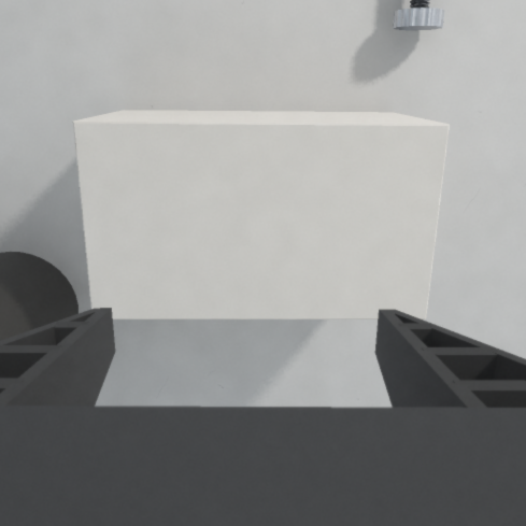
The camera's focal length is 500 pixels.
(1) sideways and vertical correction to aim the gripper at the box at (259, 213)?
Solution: That's 0.004 m to the right and 0.001 m up.
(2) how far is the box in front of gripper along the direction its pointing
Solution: 0.119 m or so.
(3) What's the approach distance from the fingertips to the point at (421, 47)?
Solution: Approx. 0.220 m.
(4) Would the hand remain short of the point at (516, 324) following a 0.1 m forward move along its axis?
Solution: Yes.
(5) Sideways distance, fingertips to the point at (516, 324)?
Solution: Just about 0.198 m to the right.
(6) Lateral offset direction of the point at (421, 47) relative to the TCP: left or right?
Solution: Hmm, right.
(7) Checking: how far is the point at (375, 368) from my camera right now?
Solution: Looks like 0.386 m.
